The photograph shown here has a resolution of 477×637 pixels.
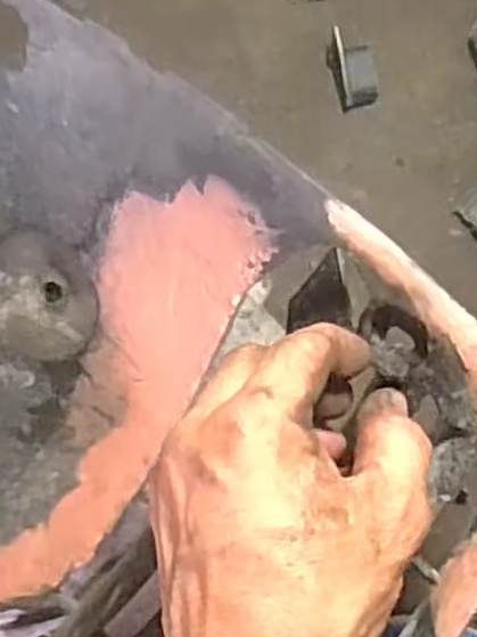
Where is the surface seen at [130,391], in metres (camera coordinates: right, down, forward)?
(-0.049, 0.033, 0.406)

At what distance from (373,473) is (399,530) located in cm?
2.0

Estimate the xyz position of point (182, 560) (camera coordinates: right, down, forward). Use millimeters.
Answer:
(-17, 72, 269)

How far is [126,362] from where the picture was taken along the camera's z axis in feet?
1.333

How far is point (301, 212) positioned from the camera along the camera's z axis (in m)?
0.325

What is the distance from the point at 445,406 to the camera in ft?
1.032

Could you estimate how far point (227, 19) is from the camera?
499mm

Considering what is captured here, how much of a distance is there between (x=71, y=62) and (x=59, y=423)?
163mm

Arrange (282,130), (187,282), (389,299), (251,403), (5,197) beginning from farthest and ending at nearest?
(282,130), (5,197), (187,282), (389,299), (251,403)

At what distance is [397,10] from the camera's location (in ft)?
1.658

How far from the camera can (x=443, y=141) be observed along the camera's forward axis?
50.3 centimetres

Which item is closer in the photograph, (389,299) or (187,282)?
(389,299)

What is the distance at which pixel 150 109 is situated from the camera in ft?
1.148

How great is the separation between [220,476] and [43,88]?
0.657ft

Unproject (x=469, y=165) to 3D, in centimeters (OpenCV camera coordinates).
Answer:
(13.1, -8.7, 50.0)

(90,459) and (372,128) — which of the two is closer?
(90,459)

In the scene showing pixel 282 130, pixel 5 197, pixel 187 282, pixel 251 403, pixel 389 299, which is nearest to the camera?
pixel 251 403

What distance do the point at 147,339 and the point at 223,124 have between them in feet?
0.364

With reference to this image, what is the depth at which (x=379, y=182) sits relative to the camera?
1.645 feet

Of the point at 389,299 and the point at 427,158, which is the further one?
the point at 427,158

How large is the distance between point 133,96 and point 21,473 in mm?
184

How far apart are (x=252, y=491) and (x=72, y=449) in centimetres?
17.7

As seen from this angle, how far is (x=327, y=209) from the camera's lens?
1.046 ft
